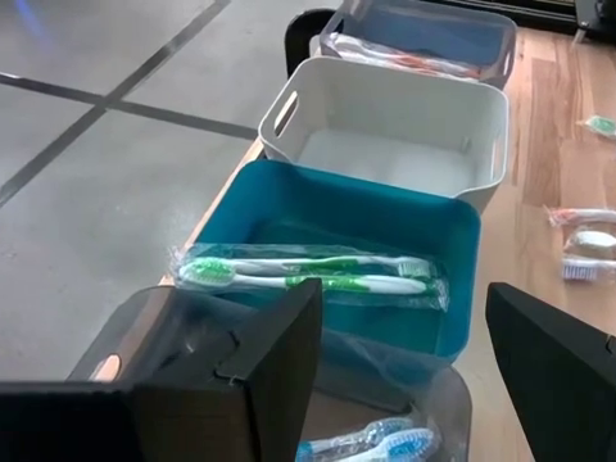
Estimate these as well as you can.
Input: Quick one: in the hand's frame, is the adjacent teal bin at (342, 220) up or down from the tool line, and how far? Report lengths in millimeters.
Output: 51 millimetres down
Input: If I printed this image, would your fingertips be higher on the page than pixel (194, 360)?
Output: Yes
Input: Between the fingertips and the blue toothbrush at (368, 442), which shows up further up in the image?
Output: The fingertips
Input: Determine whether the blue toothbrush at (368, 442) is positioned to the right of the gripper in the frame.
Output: No
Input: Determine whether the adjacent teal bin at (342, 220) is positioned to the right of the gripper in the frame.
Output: No
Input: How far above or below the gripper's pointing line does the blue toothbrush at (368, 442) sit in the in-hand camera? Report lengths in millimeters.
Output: 140 millimetres down
